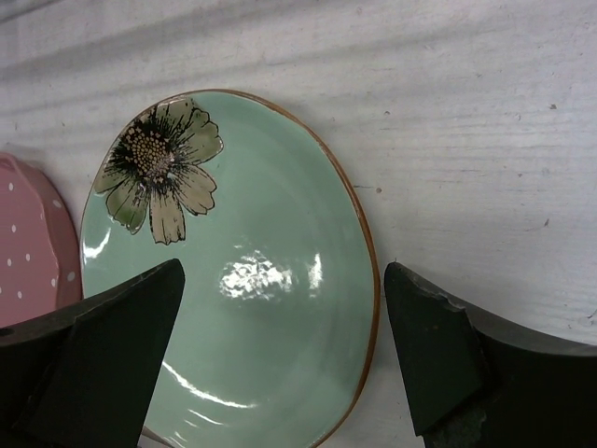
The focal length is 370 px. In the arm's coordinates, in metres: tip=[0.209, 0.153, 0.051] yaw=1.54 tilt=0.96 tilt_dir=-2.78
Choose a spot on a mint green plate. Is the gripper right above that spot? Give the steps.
Mint green plate: pixel (216, 182)
Spot straight below the gripper: (322, 261)
Offset right in the image: about -0.059 m
Offset up in the image: about 0.041 m
Image right, in the arm's axes = (cos(yaw), sin(yaw)) = (cos(1.54), sin(1.54)) = (0.031, 1.000)
Image up, in the arm's axes = (-sin(yaw), cos(yaw)) = (-1.000, 0.031)
Move = offset right * image right + offset up * image up = -0.059 * (0.031, 1.000) + 0.041 * (-1.000, 0.031) = (-0.043, -0.058) m
New position = tip + move = (0.209, 0.153) + (-0.043, -0.058) = (0.166, 0.095) m
Length of the move = sqrt((-0.043)^2 + (-0.058)^2) = 0.072 m
Lined up (within 0.02 m)? 0.072 >= 0.02, so no
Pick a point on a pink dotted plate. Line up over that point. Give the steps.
Pink dotted plate: pixel (40, 282)
Spot straight below the gripper: (322, 261)
Offset right in the image: about -0.237 m
Offset up in the image: about -0.030 m
Image right, in the arm's axes = (cos(yaw), sin(yaw)) = (cos(1.54), sin(1.54)) = (0.031, 1.000)
Image up, in the arm's axes = (-sin(yaw), cos(yaw)) = (-1.000, 0.031)
Move = offset right * image right + offset up * image up = -0.237 * (0.031, 1.000) + (-0.030) * (-1.000, 0.031) = (0.023, -0.238) m
New position = tip + move = (0.209, 0.153) + (0.023, -0.238) = (0.232, -0.085) m
Length of the move = sqrt(0.023^2 + (-0.238)^2) = 0.239 m
Lined up already (within 0.02 m)? 0.239 >= 0.02, so no
